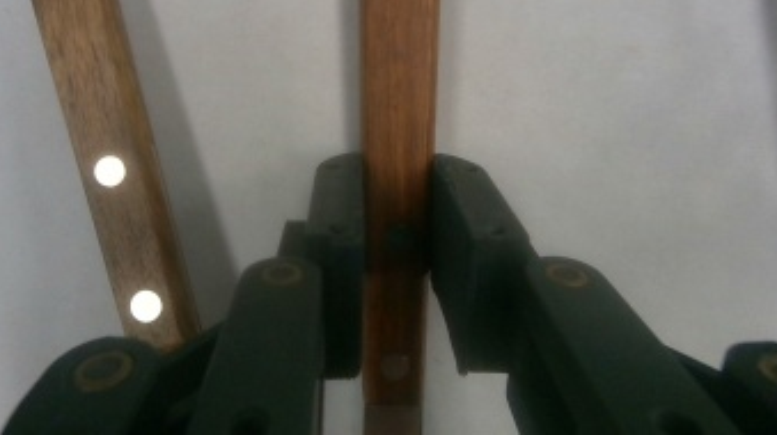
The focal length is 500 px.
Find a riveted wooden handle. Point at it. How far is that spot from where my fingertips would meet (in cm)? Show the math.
Where the fingertips would meet: at (391, 198), depth ≈ 11.2 cm
Riveted wooden handle: at (95, 115), depth ≈ 9.6 cm
Ahead = object depth - fingertip depth = 9.6 - 11.2 = -1.6 cm
Right of the fingertips ≈ -5.9 cm
Down from the fingertips ≈ -1.7 cm
Straight-line distance = √(ahead² + right² + down²) = √((-1.6)² + (-5.9)² + (-1.7)²) = 6.3 cm
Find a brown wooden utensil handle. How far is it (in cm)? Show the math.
Location: (395, 46)
Edge pixels: (365, 179), (429, 179)
Apparent size = 429 - 365 = 64 px
Physical size ≈ 1.1 cm
Depth = focal length × physical size / apparent size = 500 × 1.1 / 64 = 8.6 cm
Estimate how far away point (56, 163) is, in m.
0.11
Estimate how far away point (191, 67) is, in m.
0.11
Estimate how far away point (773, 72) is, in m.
0.12
